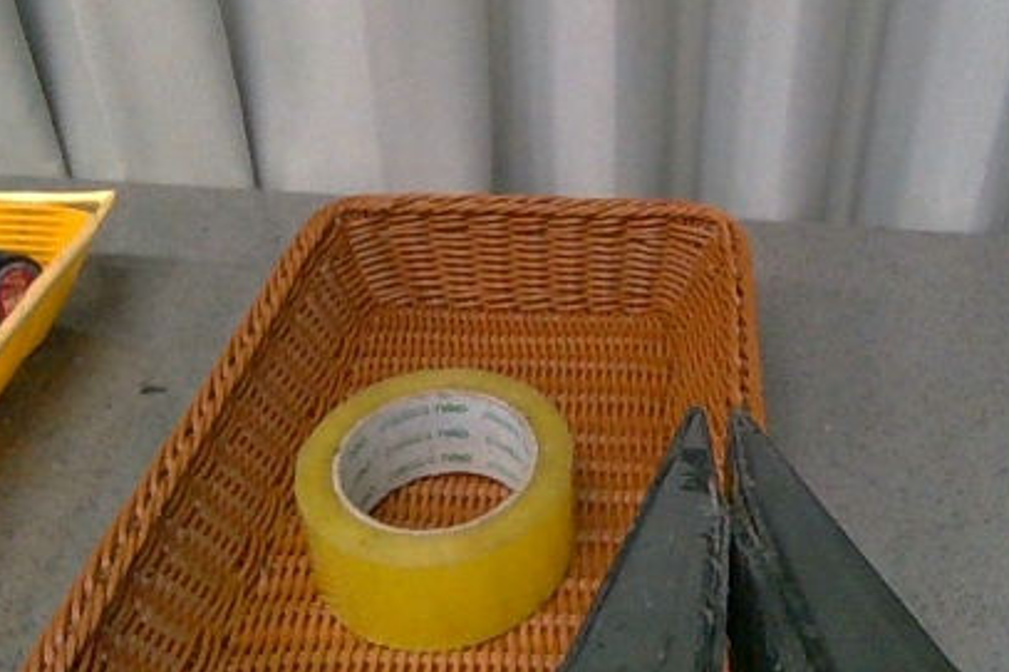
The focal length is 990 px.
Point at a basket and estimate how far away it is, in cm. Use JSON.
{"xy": [192, 668], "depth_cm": 36.6}
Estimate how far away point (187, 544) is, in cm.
38.3
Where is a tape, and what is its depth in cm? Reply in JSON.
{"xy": [412, 588], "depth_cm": 35.6}
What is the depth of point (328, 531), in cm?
36.1
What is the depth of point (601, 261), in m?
0.568
